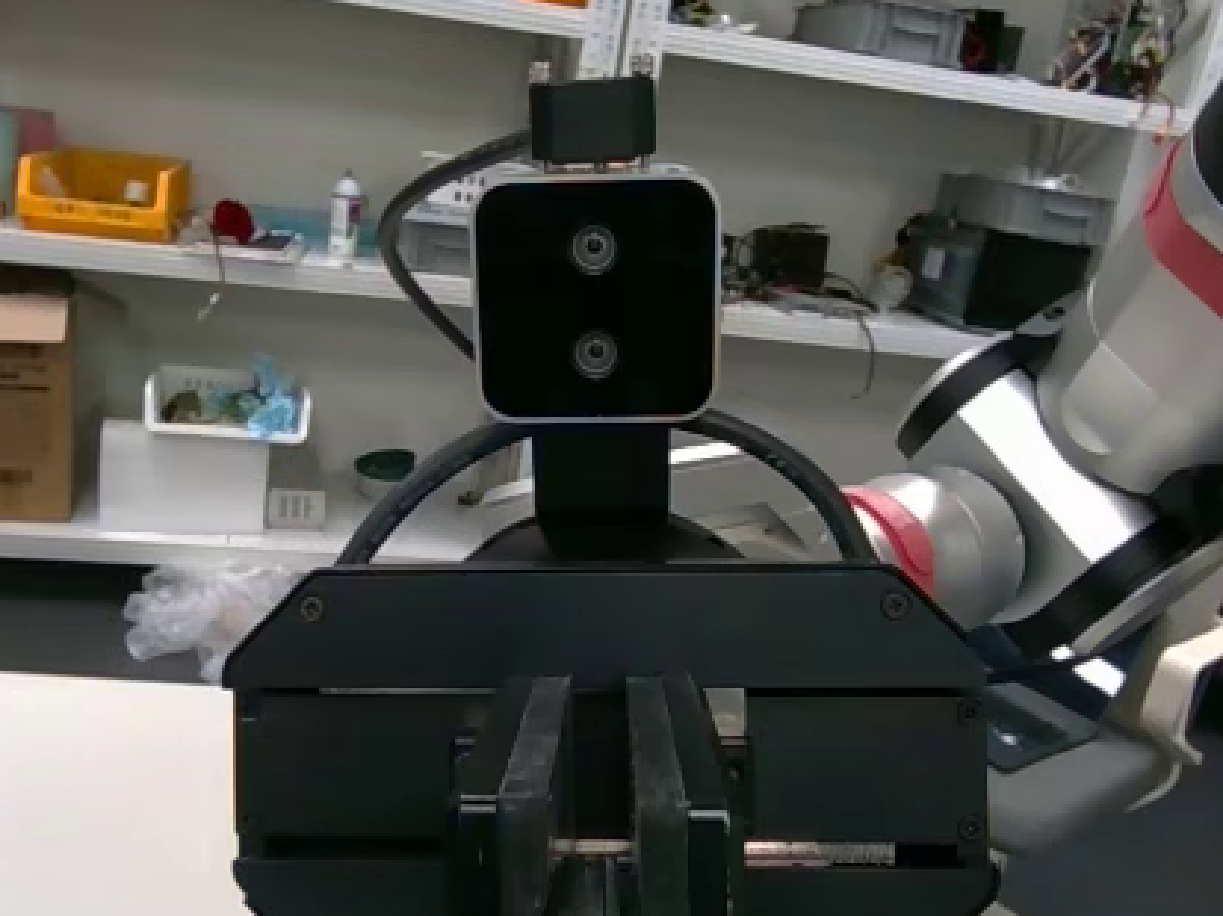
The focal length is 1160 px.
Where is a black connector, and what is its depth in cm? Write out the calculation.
Position in the image: (618, 119)
Edge pixels: (530, 121), (654, 121)
Size in the image = 654 − 530 = 124 px
True size ≈ 2.2 cm
Depth = focal length × true size / size in the image = 1160 × 2.2 / 124 = 20.6 cm
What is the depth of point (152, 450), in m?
2.57
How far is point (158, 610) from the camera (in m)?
2.44
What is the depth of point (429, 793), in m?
0.19
